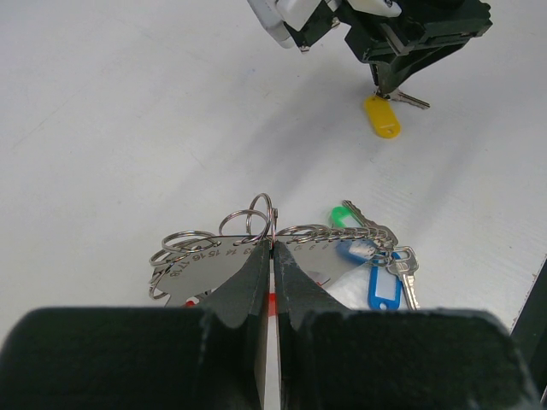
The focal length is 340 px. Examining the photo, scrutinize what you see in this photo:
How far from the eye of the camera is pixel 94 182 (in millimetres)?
303

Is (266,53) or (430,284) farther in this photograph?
(266,53)

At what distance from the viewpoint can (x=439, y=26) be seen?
0.627ft

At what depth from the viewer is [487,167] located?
273 millimetres

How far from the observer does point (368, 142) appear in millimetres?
294

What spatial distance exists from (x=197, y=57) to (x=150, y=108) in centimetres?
7.7

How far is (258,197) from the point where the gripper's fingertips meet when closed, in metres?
0.131

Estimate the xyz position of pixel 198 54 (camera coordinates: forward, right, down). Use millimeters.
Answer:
(359, -82, -168)

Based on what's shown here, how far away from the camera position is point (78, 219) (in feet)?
0.949

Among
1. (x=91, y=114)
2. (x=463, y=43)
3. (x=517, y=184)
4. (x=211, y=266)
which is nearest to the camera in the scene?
(x=211, y=266)

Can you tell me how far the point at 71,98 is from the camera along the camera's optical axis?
0.351 m

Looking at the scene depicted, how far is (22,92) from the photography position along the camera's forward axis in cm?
36.2

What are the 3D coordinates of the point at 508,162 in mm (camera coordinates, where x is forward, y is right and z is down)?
(273, 192, -39)

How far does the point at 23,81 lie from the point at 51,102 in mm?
55

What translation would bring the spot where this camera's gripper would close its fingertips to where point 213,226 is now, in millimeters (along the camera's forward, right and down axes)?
(125, -49, -4)

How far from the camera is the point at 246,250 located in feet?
0.511

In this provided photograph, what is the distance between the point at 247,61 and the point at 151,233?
202mm

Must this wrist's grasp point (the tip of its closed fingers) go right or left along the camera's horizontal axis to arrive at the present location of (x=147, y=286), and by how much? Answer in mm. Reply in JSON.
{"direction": "left", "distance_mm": 97}

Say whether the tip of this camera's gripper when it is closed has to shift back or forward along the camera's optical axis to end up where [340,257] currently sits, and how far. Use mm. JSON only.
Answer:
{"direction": "forward", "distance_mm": 59}

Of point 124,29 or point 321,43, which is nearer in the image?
point 321,43

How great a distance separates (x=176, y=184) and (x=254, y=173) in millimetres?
69

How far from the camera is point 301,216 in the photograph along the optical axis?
27.0 centimetres

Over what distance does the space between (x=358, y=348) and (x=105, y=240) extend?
0.947 feet

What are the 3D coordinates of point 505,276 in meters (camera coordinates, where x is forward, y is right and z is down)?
(0.237, 0.164, 0.047)

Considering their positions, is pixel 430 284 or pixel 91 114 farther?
pixel 91 114

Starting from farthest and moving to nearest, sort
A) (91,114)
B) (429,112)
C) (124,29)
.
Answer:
(124,29), (91,114), (429,112)

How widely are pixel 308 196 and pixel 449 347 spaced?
24.8 cm
